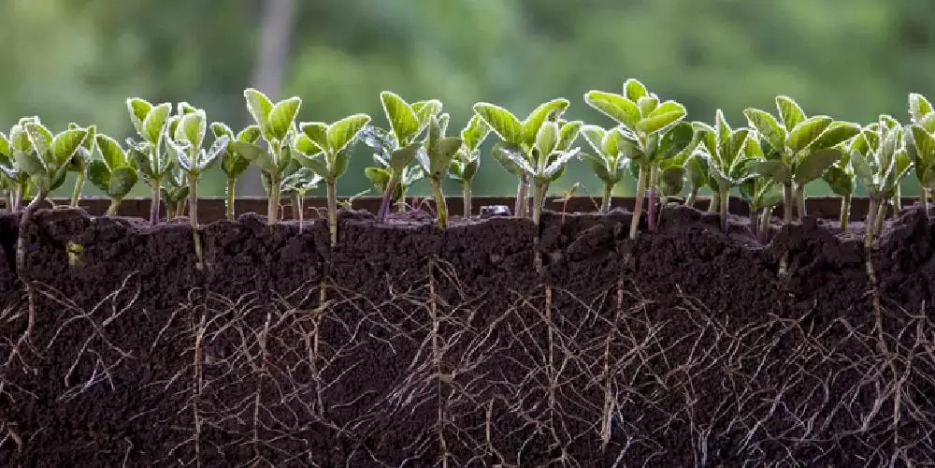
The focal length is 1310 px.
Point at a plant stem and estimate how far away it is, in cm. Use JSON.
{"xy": [194, 219], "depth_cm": 56.3}
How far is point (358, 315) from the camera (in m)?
0.570
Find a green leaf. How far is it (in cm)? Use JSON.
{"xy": [614, 107], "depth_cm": 54.9}
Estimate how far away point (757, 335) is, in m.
0.567
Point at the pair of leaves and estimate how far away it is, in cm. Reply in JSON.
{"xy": [517, 126], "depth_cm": 56.6}
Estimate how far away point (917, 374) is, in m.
0.567
